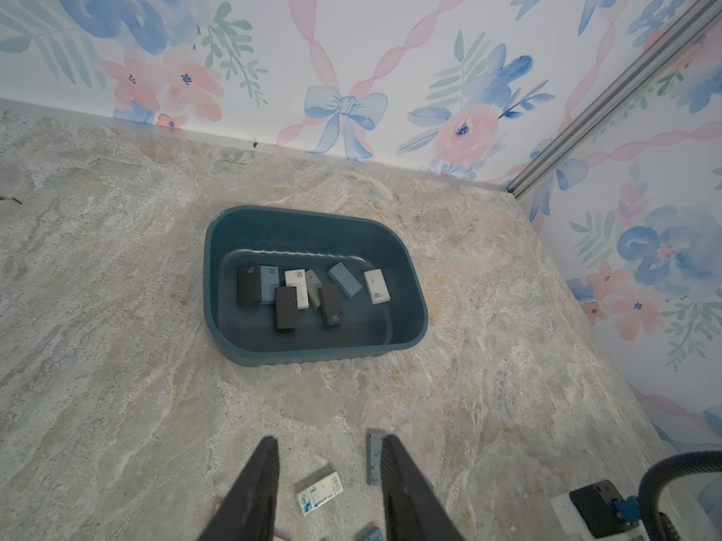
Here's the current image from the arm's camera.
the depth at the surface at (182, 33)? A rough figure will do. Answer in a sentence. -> Along the camera's viewing axis, the surface at (182, 33) is 36 cm out.
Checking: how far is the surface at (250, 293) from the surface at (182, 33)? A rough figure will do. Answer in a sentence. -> The actual distance between the surface at (250, 293) and the surface at (182, 33) is close to 32 cm.
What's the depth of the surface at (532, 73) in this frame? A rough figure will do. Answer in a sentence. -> The camera is separated from the surface at (532, 73) by 57 cm.
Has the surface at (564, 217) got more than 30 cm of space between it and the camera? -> yes
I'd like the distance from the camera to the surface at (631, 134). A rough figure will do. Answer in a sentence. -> The image puts the surface at (631, 134) at a depth of 64 cm.
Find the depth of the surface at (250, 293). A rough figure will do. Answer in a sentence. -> Along the camera's viewing axis, the surface at (250, 293) is 33 cm out.
